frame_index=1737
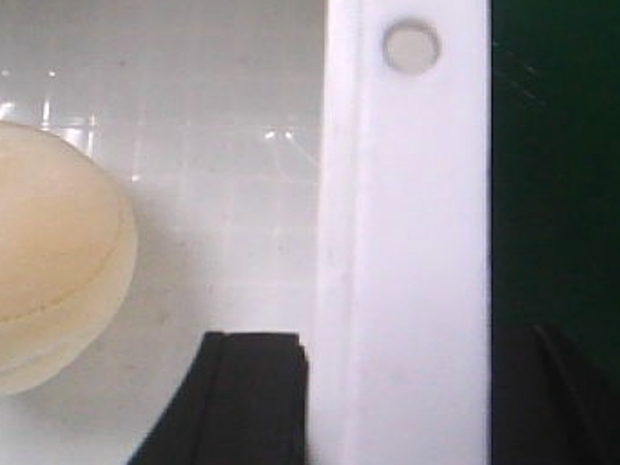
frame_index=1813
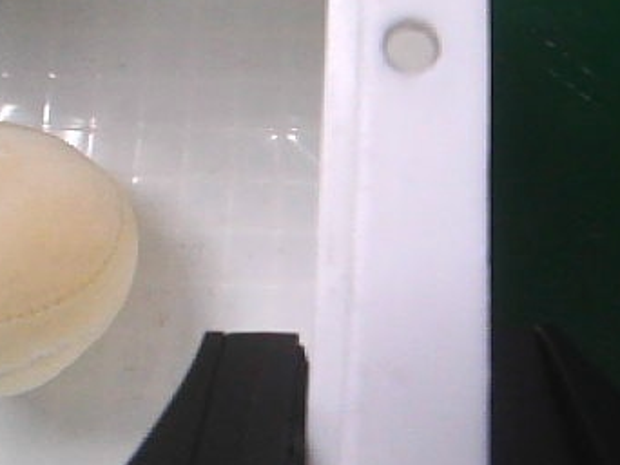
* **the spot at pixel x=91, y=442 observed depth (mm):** 313
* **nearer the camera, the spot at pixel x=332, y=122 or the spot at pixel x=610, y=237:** spot at pixel x=332, y=122
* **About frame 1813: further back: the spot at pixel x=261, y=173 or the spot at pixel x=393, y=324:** spot at pixel x=261, y=173
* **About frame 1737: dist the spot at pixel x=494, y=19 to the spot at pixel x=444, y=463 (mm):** 283
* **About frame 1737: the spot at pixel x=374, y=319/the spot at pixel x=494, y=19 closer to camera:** spot at pixel x=374, y=319
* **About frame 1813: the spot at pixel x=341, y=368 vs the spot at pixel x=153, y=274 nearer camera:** spot at pixel x=341, y=368
